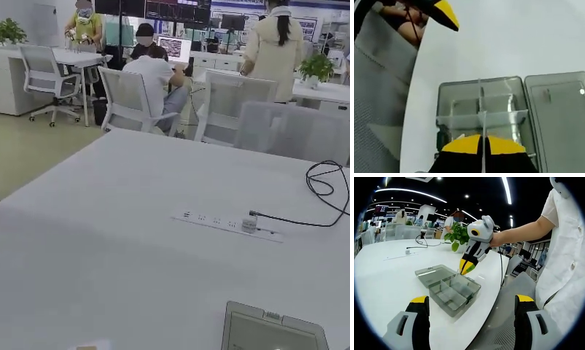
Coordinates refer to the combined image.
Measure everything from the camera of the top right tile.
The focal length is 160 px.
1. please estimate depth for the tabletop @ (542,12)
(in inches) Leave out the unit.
13.7
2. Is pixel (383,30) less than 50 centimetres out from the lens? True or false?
true
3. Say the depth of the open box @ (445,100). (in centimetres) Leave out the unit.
23.2
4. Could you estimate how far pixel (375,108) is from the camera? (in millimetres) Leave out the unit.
237
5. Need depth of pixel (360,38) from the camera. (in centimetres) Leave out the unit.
22.7
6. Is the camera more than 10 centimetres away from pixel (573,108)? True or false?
true
